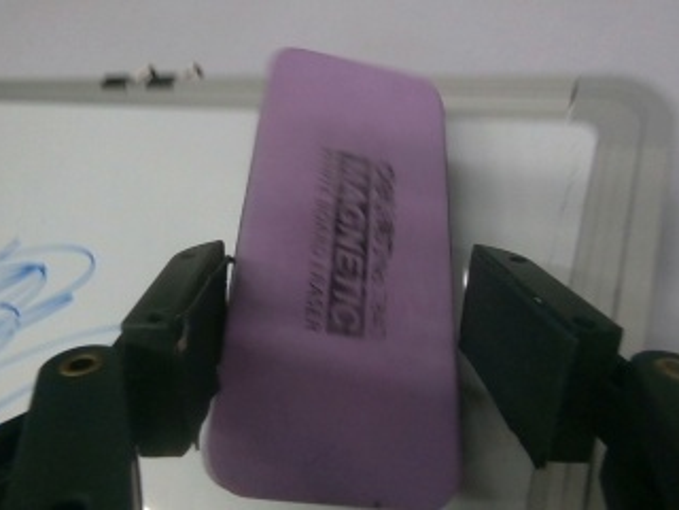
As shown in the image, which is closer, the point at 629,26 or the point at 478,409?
the point at 478,409

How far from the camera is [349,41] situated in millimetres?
206

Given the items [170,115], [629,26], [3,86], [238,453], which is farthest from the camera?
[3,86]

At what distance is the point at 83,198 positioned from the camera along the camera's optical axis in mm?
202

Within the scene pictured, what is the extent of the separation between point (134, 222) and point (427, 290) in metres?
0.137

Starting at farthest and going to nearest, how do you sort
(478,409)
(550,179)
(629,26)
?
(629,26) → (550,179) → (478,409)

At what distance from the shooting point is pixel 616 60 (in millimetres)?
161

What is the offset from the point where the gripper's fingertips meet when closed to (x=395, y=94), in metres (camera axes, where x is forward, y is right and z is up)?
(0.014, 0.016, 0.050)

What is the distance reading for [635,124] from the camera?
0.452 ft

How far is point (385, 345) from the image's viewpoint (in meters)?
0.091

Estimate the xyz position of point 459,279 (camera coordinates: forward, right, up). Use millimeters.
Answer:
(125, 31, -6)

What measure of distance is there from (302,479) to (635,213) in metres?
0.108

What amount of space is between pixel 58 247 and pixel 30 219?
31 millimetres

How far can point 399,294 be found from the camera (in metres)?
0.095

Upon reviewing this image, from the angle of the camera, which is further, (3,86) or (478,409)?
(3,86)

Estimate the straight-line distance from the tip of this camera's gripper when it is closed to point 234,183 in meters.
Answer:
0.083

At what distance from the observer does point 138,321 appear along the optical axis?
6.7 cm

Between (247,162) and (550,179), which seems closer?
(550,179)

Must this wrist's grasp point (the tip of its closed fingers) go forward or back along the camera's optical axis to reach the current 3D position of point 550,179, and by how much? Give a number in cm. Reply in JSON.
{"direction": "forward", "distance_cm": 2.7}

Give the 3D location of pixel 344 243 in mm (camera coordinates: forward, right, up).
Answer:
(97, 1, 2)

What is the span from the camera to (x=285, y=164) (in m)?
0.103

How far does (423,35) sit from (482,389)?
15.1 centimetres

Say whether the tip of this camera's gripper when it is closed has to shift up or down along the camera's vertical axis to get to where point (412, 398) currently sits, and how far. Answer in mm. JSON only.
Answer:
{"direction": "down", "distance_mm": 21}

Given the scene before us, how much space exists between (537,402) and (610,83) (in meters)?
0.113

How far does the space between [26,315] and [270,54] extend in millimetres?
161

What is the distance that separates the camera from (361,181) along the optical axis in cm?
10.5

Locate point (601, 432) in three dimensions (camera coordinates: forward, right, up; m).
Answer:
(0.072, 0.039, -0.027)
